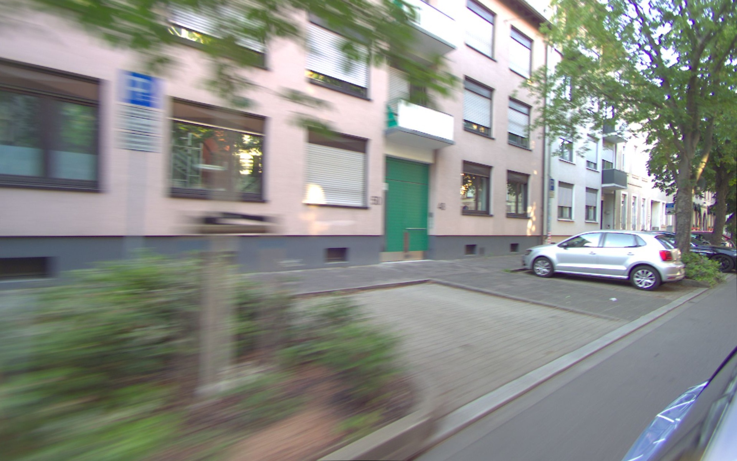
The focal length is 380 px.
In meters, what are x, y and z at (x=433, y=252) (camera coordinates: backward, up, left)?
(-13.12, -0.88, -2.41)

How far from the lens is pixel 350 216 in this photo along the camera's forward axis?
10570mm

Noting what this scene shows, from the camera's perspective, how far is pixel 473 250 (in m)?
14.8

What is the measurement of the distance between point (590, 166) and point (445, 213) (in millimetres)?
13392

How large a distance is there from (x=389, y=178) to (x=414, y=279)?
3956 mm

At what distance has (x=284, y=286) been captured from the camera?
7392 mm

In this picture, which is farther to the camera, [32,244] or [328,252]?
[328,252]

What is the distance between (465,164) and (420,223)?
305 centimetres

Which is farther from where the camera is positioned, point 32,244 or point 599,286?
point 599,286

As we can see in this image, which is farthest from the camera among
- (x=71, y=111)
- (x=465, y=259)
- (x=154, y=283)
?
(x=465, y=259)

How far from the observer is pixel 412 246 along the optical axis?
41.5 ft

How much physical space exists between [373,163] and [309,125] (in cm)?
759

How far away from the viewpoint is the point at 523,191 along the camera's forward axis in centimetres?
1795

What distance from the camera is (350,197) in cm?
1076

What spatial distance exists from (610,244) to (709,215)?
5326 cm

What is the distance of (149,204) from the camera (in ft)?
24.2

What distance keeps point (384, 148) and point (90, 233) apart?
755cm

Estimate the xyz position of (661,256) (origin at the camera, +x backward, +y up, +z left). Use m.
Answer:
(-9.24, -0.70, -7.23)

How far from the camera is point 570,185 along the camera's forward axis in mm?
20427

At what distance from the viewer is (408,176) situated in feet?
41.0

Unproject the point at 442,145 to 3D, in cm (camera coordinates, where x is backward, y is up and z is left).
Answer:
(-1292, 261, -266)

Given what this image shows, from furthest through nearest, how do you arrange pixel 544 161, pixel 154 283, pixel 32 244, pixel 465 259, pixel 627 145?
pixel 627 145 → pixel 544 161 → pixel 465 259 → pixel 32 244 → pixel 154 283

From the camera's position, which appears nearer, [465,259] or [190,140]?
[190,140]
